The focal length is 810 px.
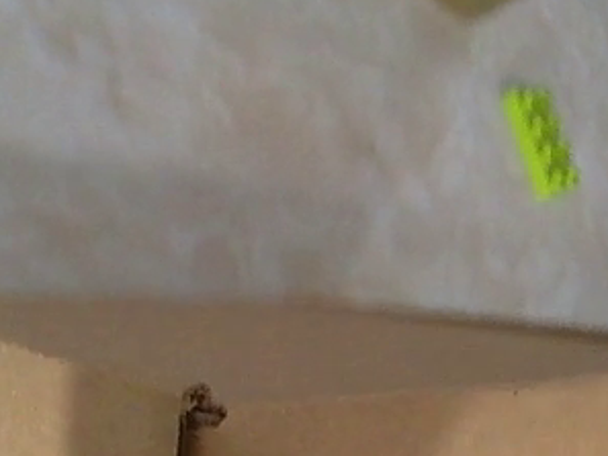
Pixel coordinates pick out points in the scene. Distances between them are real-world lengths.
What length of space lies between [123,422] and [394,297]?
275 millimetres

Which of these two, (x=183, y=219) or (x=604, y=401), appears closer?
(x=604, y=401)

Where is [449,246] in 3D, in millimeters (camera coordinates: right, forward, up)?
(70, 405, -10)

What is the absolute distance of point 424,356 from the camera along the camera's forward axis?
14.5 centimetres

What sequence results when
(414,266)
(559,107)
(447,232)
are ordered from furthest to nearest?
(559,107)
(447,232)
(414,266)

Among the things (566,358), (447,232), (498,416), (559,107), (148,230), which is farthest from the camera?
(559,107)

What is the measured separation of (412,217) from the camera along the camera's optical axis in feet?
1.287

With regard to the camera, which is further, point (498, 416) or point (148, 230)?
point (148, 230)

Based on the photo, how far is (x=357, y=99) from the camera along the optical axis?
395 mm

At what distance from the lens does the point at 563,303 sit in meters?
0.459

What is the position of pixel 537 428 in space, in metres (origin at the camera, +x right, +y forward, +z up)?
(0.036, 0.126, -0.031)

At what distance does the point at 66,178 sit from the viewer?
0.270 metres

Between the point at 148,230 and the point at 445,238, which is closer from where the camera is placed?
the point at 148,230

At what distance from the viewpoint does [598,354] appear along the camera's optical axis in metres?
0.170

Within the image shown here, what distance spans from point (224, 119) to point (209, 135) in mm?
12

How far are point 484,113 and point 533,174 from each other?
0.046m

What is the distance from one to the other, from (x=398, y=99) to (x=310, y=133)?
0.241 ft

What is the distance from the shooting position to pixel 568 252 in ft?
1.576

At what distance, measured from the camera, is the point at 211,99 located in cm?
33.0

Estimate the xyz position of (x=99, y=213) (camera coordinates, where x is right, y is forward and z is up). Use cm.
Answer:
(-7.0, 27.4, 0.5)

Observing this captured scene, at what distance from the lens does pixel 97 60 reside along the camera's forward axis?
0.974 ft

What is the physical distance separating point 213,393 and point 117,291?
183mm
